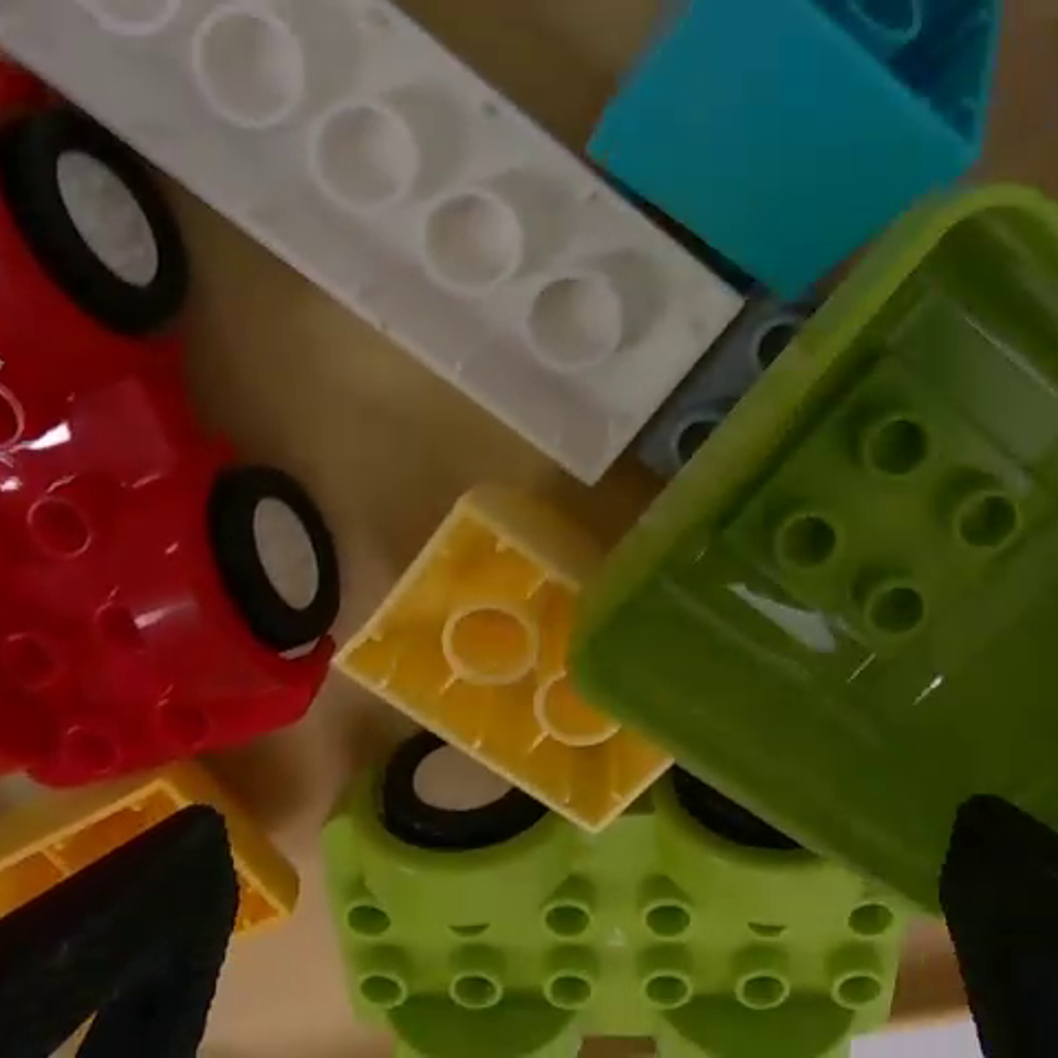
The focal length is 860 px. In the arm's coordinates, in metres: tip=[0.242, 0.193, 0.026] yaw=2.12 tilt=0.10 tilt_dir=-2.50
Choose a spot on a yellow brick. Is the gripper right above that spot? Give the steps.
Yellow brick: pixel (494, 638)
Spot straight below the gripper: (592, 732)
Offset right in the picture ≈ -0.013 m
Offset up in the picture ≈ 0.011 m
Picture right, in the arm's axes = (cos(yaw), sin(yaw)) = (cos(2.12), sin(2.12)) = (-0.522, 0.853)
Picture up, in the arm's axes = (-sin(yaw), cos(yaw)) = (-0.853, -0.522)
Move = offset right * picture right + offset up * picture up = -0.013 * (-0.522, 0.853) + 0.011 * (-0.853, -0.522) = (-0.003, -0.017) m
Goal = tip + move = (0.242, 0.193) + (-0.003, -0.017) = (0.239, 0.176) m
Length of the move = sqrt((-0.003)^2 + (-0.017)^2) = 0.017 m
Lined up (within 0.02 m)? 0.017 < 0.02, so yes
